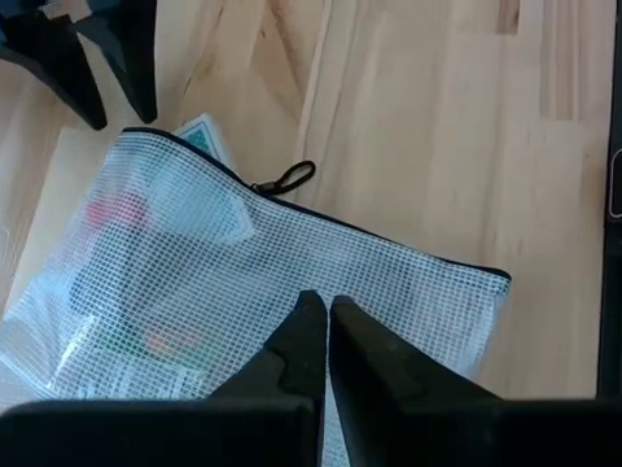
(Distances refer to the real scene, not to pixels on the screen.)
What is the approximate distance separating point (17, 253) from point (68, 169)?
0.071 meters

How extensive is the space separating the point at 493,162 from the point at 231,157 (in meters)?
0.172

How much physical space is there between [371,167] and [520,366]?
14.8 centimetres

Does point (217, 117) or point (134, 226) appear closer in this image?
point (134, 226)

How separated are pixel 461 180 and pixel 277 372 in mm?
238

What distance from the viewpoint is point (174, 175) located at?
0.256 m

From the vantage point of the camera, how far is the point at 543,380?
0.796 ft

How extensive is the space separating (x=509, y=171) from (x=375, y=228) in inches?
3.61

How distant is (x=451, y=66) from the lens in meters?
0.291

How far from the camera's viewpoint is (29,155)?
0.308m

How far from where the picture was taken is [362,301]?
25.4 centimetres

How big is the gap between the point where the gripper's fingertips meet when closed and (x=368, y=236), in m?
0.160

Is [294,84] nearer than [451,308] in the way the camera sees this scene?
No

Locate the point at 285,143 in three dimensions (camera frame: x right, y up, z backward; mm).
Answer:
(-18, 62, -290)

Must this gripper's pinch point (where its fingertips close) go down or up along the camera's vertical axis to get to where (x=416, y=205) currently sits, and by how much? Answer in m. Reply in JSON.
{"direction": "up", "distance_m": 0.038}

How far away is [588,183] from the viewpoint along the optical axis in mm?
265

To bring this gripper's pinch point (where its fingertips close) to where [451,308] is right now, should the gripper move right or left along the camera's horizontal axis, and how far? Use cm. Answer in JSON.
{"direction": "right", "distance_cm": 7.8}

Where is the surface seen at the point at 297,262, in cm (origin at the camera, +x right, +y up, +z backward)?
(-0.9, -1.8, -26.4)

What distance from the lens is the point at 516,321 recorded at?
251mm

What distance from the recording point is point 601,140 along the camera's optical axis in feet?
0.886

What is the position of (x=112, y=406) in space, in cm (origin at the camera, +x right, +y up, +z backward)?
(-1.7, -1.4, -3.4)

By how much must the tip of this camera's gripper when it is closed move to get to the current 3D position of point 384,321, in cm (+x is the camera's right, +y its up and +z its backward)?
(3.9, -3.1, -13.9)

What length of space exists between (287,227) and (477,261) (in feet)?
0.390

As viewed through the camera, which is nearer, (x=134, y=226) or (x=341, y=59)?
(x=134, y=226)

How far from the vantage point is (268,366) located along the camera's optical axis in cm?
6.7
